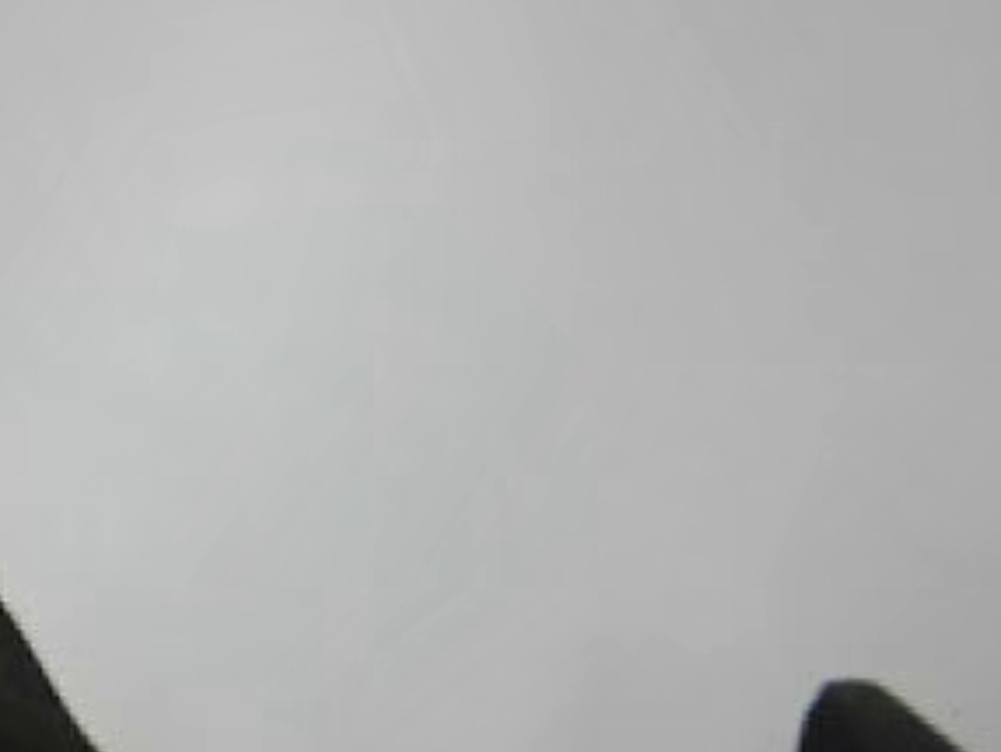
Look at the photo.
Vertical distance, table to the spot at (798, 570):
0 mm.
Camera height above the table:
291 mm.
